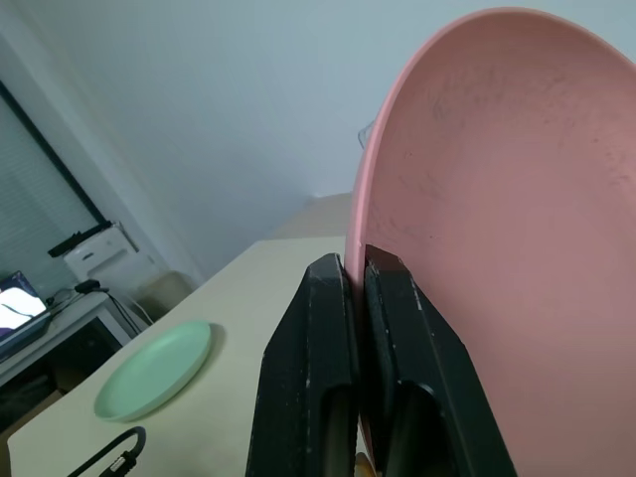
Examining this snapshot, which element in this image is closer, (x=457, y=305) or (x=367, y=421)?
(x=367, y=421)

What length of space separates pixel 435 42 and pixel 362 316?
8.3cm

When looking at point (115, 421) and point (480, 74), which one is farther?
point (115, 421)

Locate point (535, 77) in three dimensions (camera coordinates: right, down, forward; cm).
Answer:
(8.4, -6.1, 14.6)

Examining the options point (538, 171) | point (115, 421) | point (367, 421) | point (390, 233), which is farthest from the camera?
point (115, 421)

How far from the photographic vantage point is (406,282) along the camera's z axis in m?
0.074

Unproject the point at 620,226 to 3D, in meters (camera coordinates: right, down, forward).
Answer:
(0.128, -0.005, 0.162)

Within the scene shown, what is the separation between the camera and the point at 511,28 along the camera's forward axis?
0.421ft

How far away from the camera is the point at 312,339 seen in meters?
0.064

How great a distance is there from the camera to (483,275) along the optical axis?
0.129m

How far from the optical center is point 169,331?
695mm

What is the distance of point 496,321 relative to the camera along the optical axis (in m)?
0.126

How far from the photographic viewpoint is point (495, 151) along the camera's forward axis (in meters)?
0.144

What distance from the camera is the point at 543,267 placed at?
141 millimetres

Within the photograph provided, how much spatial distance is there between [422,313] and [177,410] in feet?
1.674

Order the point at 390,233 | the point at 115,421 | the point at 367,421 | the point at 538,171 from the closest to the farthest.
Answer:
the point at 367,421
the point at 390,233
the point at 538,171
the point at 115,421

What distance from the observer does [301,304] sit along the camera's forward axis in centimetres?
7.3

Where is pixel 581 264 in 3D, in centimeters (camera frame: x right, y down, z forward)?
(10.3, 1.0, 14.8)

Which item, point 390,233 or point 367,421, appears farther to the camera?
point 390,233

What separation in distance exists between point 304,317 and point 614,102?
0.168m

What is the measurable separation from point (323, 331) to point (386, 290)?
0.015 metres

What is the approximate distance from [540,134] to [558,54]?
29 mm
